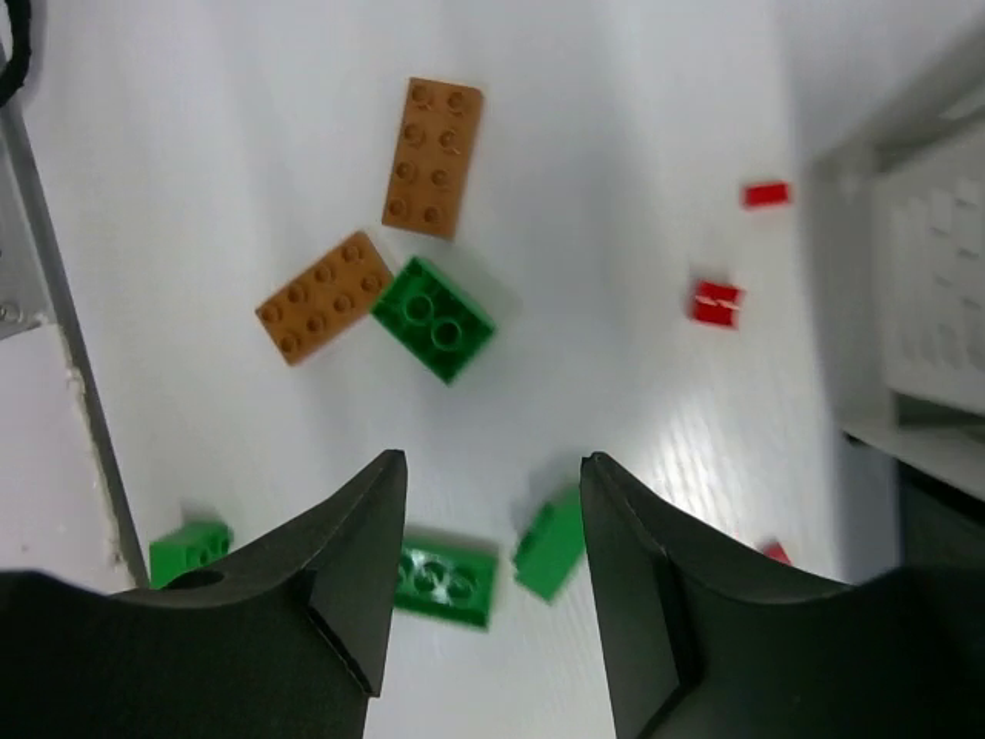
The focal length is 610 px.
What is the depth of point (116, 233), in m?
0.30
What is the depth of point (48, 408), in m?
0.31
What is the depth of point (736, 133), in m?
0.24
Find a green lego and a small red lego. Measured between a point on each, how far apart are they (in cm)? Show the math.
Green lego: at (422, 308), depth ≈ 25.7 cm
Small red lego: at (716, 300), depth ≈ 23.8 cm
Difference in the image plane ≈ 11.8 cm
Depth difference = 25.7 − 23.8 = 1.9 cm
Straight-line distance = √(difference in the image plane² + depth difference²) = √(11.8² + 1.9²) = 12.0 cm
